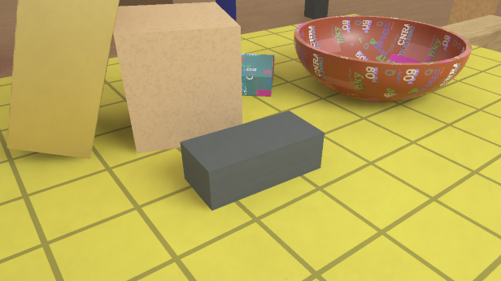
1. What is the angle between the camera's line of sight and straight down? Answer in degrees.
Approx. 60°
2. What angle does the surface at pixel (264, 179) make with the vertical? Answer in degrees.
Approx. 0°
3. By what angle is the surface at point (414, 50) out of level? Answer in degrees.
Approx. 51°
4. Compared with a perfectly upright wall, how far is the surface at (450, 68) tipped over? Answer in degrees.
Approx. 7°
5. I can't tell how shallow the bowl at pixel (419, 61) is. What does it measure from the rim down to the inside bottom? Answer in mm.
Approx. 46 mm
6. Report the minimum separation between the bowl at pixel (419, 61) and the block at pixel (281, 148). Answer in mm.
Approx. 71 mm
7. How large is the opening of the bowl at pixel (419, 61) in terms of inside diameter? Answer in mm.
Approx. 152 mm
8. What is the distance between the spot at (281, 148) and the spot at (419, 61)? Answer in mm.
Approx. 250 mm
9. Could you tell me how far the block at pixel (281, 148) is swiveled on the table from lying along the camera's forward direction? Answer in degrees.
Approx. 58°
